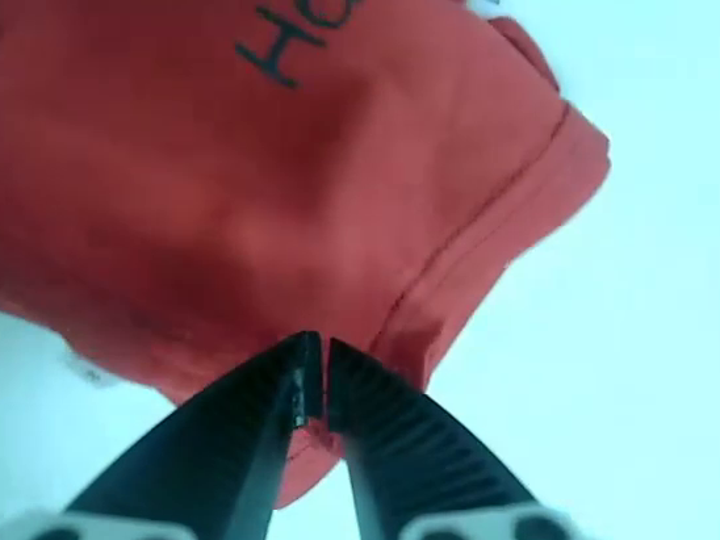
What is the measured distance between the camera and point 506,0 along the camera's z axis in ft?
0.560

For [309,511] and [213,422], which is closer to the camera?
[213,422]

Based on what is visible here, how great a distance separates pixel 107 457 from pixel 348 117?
146mm

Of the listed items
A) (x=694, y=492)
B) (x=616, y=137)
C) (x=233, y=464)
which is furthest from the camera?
(x=694, y=492)

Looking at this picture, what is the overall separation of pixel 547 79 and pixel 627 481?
14.8cm

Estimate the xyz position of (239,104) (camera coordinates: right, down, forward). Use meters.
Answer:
(-0.029, -0.040, 0.144)

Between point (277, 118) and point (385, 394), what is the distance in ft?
0.238

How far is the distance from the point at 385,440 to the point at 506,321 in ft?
0.365

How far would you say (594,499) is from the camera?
0.740 feet

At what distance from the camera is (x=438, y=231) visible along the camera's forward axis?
6.28 inches

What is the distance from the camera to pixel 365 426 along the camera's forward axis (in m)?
0.105

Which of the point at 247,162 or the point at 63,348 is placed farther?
the point at 63,348

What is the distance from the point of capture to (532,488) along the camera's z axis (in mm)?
223

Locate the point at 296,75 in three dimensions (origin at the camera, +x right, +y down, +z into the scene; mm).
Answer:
(-15, -47, 143)

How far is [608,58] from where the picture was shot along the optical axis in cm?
17.8

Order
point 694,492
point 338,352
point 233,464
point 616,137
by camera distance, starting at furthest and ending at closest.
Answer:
point 694,492 → point 616,137 → point 338,352 → point 233,464

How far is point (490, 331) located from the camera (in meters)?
0.202

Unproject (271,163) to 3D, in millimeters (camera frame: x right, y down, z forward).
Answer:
(-22, -26, 147)

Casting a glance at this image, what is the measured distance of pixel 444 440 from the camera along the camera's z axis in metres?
0.099

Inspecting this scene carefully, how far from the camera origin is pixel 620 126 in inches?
7.26

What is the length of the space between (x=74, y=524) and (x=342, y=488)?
0.154 meters

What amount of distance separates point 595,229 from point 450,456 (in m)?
0.123

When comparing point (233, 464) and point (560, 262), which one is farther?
point (560, 262)
